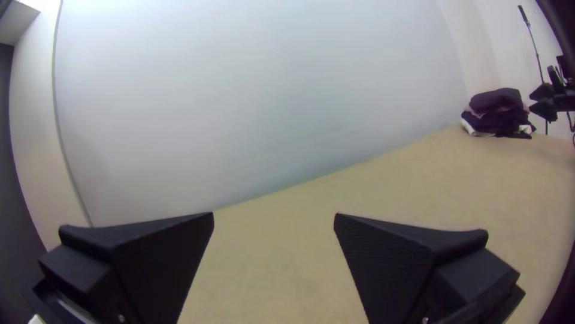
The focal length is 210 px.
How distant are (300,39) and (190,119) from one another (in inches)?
15.84

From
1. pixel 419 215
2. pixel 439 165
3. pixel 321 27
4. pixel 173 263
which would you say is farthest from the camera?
pixel 321 27

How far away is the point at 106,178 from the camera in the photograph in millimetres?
518

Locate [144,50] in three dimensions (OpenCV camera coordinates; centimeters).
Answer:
(-39.1, -35.2, 46.8)

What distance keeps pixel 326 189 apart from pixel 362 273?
1.271 ft

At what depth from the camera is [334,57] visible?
56.6cm

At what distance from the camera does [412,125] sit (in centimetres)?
65.9

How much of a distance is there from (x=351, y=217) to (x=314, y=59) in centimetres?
58.8

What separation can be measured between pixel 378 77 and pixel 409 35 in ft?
1.02

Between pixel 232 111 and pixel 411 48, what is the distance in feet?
2.48

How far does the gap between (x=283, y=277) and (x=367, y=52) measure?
2.308ft

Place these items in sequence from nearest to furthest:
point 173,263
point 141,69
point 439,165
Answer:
point 173,263
point 439,165
point 141,69

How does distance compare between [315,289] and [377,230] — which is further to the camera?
[315,289]

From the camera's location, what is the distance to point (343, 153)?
2.054 ft

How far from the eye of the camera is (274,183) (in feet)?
1.99

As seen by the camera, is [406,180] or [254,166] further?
[254,166]

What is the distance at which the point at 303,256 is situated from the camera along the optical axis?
0.878 ft

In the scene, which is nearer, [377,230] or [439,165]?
[377,230]

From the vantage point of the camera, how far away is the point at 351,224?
89 mm

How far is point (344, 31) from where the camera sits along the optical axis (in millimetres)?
552

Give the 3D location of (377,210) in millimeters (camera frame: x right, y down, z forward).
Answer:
(176, 75, 314)

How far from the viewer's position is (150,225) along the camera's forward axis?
0.213ft

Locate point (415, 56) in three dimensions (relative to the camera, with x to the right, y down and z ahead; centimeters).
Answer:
(58.6, -45.2, 60.9)
